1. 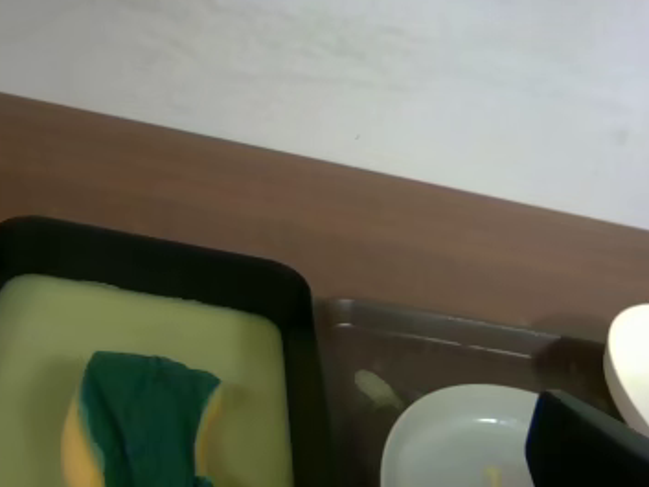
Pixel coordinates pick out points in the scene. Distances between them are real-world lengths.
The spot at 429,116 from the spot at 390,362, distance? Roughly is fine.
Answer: 327 mm
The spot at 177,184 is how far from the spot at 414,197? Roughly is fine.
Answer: 251 mm
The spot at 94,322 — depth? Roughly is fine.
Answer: 336 mm
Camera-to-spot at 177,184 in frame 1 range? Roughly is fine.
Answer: 515 mm
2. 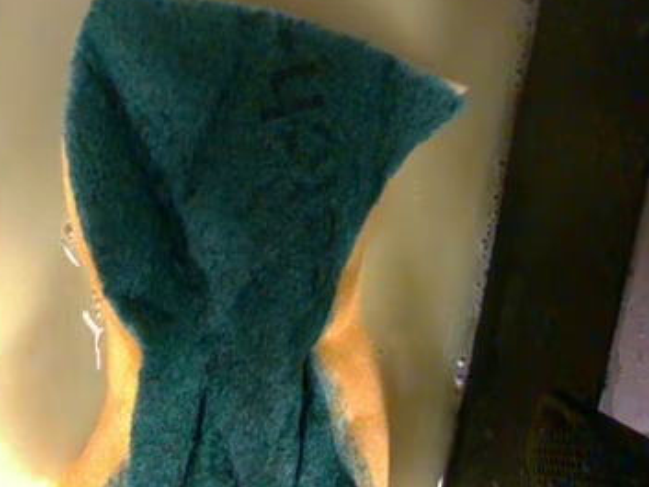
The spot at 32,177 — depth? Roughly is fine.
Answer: 124 mm
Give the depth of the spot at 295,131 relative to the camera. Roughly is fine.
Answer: 97 mm
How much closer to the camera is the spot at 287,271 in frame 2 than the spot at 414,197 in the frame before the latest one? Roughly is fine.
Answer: 535 mm
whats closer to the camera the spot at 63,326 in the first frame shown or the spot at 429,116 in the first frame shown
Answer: The spot at 63,326 in the first frame shown
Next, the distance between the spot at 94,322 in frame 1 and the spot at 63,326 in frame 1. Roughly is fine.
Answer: 18 mm
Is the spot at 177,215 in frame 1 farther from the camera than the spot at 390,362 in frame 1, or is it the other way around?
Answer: The spot at 177,215 in frame 1
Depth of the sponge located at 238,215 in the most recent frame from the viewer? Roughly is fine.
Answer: 97 mm
